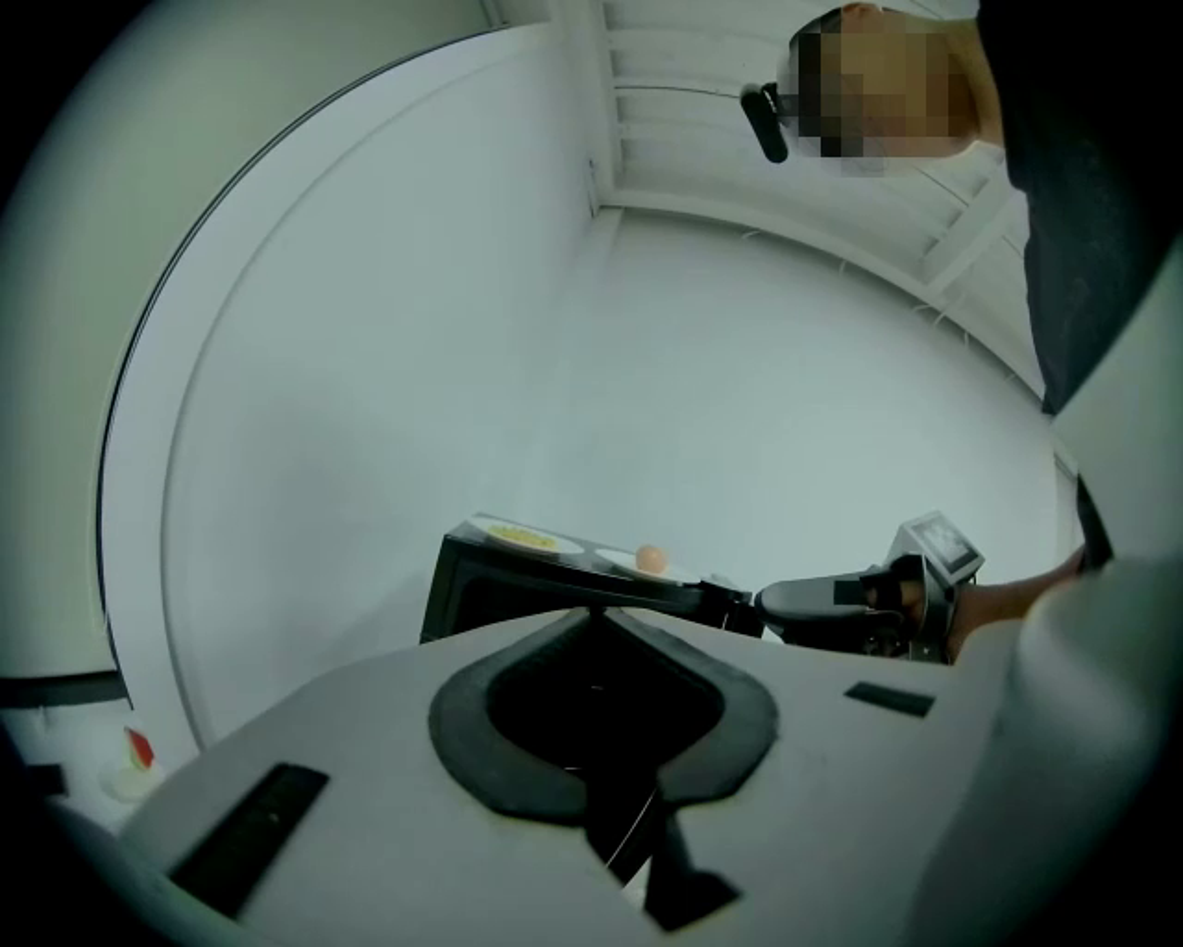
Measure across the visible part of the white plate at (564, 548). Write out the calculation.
True span ≈ 14.6 cm
Opposite edges: (471, 525), (580, 552)
Span in pixels = √((580 − 471)² + (552 − 525)²) = 112 px
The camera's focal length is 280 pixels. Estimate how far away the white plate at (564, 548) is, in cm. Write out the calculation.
Depth = focal length × true span / span in pixels = 280 × 14.6 / 112 = 36.5 cm
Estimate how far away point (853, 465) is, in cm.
91.6
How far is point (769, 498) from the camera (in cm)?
94.3
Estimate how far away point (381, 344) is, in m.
0.465
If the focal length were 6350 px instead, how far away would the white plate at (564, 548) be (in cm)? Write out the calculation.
Depth = focal length × true span / span in pixels = 6350 × 14.6 / 112 = 827.8 cm
